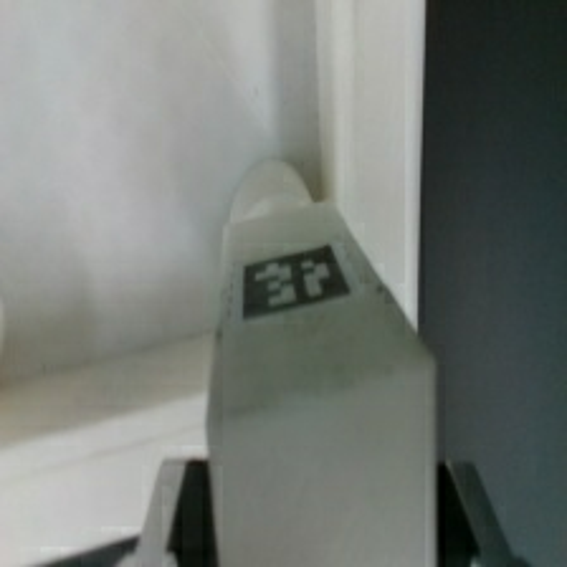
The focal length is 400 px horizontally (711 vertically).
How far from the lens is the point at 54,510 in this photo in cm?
13.7

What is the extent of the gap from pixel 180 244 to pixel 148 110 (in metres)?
0.029

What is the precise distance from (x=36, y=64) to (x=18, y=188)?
1.01 inches

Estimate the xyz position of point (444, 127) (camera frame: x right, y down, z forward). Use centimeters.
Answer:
(6.1, -3.3, 15.5)

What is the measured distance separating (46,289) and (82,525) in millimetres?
50

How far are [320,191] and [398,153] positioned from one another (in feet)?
0.114

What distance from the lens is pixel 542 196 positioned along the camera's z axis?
167 millimetres

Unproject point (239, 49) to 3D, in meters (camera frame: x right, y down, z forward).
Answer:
(-0.017, -0.045, 0.138)

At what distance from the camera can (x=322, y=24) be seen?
13.2cm

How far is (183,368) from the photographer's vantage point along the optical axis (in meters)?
0.146

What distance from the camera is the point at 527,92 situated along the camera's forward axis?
0.513 feet

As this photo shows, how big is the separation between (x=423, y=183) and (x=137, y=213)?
11.0 cm

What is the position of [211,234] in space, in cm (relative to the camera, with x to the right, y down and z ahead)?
(-2.9, -1.0, 15.1)

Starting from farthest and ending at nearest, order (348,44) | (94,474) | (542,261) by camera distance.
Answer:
(542,261), (94,474), (348,44)

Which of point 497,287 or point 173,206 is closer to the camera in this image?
point 173,206

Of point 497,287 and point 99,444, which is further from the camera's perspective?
point 497,287

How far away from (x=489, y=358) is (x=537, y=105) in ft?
0.209

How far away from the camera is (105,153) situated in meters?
0.140

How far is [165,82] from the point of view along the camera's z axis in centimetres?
13.7

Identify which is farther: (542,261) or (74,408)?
(542,261)

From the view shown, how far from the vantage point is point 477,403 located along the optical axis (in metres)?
0.186

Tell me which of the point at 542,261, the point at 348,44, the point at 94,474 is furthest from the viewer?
the point at 542,261

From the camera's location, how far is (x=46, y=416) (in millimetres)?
139
